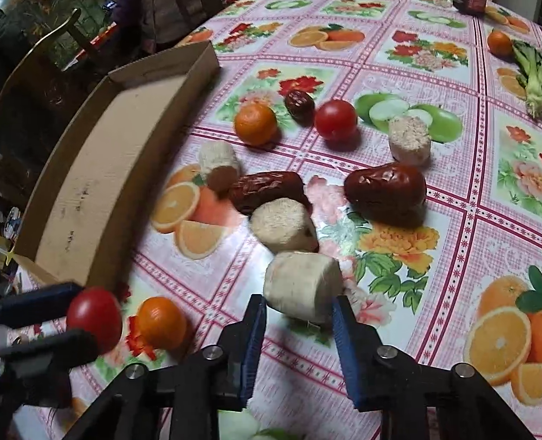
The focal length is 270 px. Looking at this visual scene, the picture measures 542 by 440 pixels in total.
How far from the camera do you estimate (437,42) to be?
0.211 meters

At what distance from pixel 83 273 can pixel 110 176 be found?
0.346 ft

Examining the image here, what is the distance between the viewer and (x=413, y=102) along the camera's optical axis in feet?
0.587

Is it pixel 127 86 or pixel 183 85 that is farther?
pixel 127 86

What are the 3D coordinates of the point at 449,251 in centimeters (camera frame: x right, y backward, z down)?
(10.1, -12.6, 1.7)

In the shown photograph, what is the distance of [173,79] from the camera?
30.4 cm

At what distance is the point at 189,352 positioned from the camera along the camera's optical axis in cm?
14.9

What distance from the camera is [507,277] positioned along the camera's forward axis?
106mm

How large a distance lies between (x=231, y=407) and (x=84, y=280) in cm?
21.6

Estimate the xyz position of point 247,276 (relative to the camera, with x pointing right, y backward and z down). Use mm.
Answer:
(-15, -159, 34)

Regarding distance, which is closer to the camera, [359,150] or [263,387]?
[263,387]

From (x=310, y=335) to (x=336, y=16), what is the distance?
0.389 m

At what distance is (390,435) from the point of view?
42 mm

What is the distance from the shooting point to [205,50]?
0.248 meters

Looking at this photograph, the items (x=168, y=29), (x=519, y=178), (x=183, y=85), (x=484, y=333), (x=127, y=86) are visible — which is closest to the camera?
(x=484, y=333)

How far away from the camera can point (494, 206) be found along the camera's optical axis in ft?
0.409

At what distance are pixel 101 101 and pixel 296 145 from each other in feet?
1.116

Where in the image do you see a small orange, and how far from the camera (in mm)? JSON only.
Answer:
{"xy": [161, 322], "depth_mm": 136}
